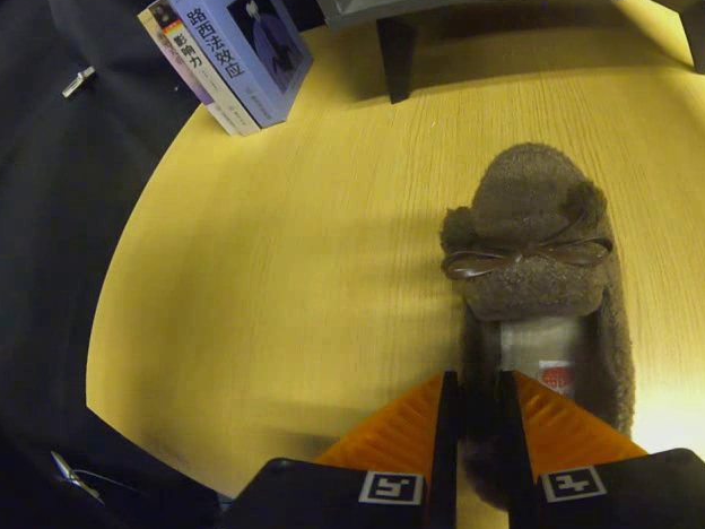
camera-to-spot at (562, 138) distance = 22.1cm.
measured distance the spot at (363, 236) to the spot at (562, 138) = 16.7cm.
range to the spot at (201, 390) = 26.1cm.
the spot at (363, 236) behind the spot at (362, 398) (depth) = 5.5cm.
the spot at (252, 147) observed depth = 38.5cm.
